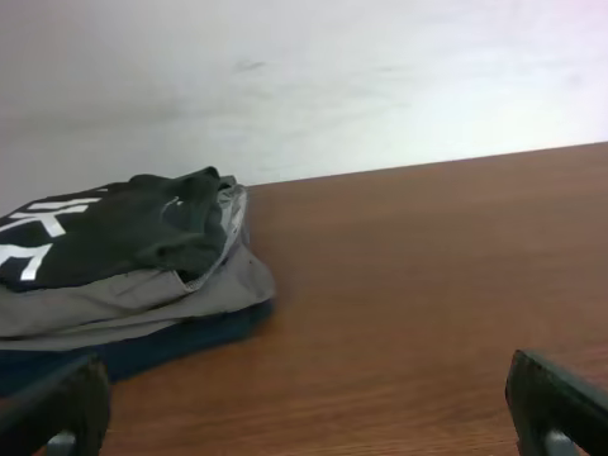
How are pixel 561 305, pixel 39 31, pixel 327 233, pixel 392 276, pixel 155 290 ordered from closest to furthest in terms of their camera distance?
1. pixel 155 290
2. pixel 561 305
3. pixel 392 276
4. pixel 327 233
5. pixel 39 31

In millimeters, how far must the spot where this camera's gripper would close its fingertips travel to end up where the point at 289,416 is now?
205

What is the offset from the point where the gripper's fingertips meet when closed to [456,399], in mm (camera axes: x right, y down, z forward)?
(101, 81, 177)

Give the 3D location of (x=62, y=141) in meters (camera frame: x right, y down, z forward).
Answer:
(-0.341, -0.123, 0.583)

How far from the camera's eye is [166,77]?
547 millimetres

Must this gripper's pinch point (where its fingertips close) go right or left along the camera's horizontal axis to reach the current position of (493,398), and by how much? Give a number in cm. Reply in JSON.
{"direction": "right", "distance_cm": 12.5}

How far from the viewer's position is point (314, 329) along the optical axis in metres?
0.345

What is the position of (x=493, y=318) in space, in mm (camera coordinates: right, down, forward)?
(154, 74, 331)

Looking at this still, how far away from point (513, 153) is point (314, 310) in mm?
437

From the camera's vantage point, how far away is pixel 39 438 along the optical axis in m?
0.072

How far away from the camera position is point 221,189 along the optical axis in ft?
1.497

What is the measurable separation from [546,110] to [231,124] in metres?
0.456

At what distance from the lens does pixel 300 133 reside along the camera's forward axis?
592 millimetres

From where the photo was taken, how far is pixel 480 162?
0.600m

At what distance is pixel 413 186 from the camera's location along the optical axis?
0.556m

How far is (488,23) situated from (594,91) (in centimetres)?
19.7

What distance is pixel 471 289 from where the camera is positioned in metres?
0.364

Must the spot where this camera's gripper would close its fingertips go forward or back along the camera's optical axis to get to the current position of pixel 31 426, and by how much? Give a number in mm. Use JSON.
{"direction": "back", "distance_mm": 25}

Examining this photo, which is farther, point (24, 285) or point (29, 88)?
point (29, 88)

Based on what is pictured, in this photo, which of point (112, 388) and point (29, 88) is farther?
point (29, 88)

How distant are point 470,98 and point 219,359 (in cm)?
48.5

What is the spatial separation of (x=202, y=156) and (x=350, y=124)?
0.220 meters

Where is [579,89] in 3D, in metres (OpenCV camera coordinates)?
(0.393, -0.198, 0.574)

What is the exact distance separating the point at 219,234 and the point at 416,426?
222 millimetres

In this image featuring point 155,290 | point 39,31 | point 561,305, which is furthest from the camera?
point 39,31

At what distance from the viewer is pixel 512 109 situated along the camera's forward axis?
586 millimetres

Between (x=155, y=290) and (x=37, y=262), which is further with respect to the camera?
(x=37, y=262)
